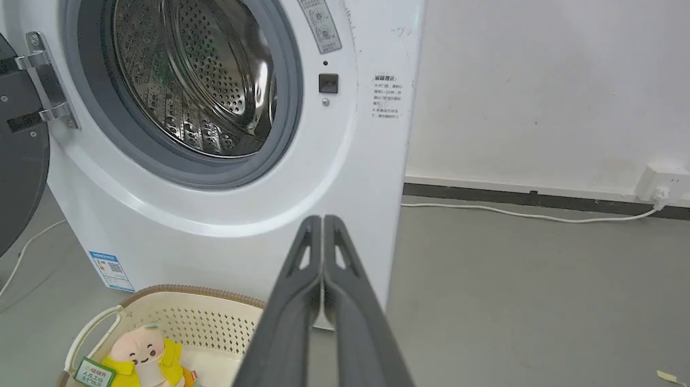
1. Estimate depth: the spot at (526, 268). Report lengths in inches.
31.6 inches
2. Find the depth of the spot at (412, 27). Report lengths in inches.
12.9 inches
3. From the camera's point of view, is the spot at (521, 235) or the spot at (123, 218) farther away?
the spot at (521, 235)
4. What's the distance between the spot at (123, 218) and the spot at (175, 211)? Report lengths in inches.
4.0 inches
